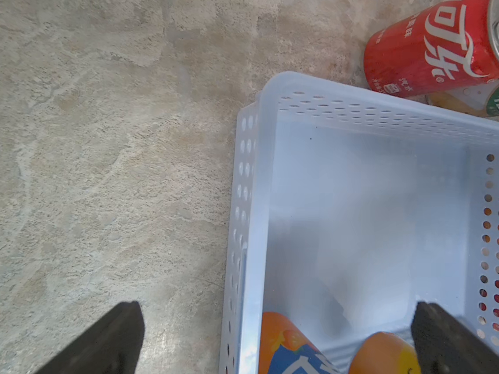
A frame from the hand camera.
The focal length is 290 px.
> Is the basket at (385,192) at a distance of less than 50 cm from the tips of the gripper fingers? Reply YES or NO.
YES
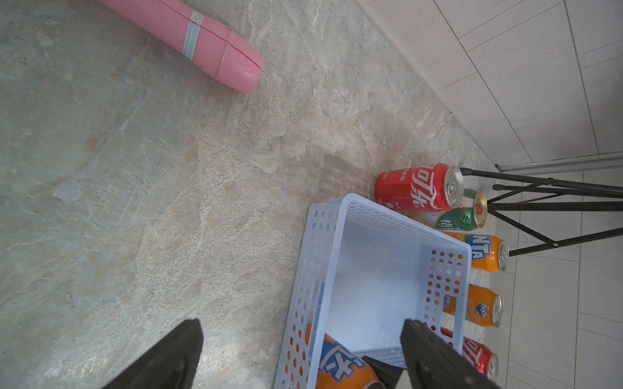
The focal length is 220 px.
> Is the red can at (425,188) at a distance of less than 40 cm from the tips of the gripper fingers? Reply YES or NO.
YES
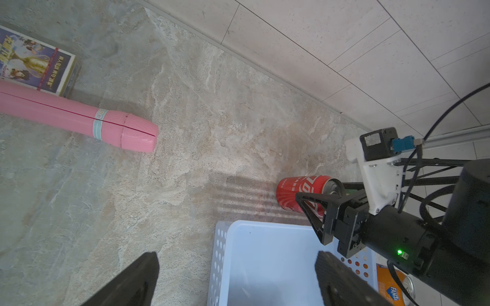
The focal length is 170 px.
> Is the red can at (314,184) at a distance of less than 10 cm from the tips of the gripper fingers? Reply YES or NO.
NO
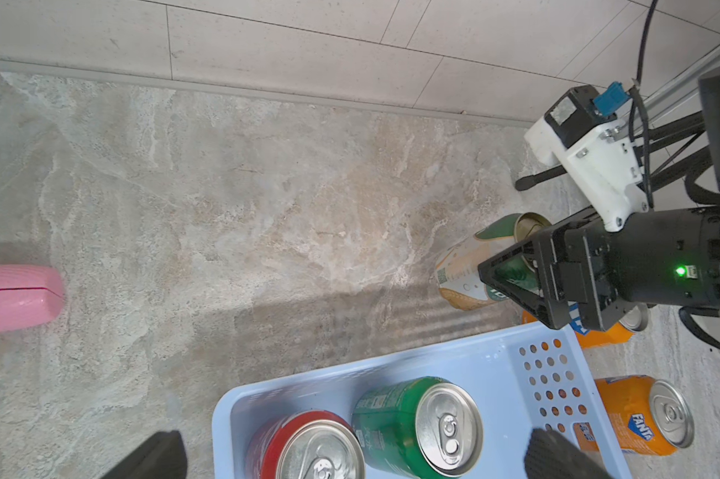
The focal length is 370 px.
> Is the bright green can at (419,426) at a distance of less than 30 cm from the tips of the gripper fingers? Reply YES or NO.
YES
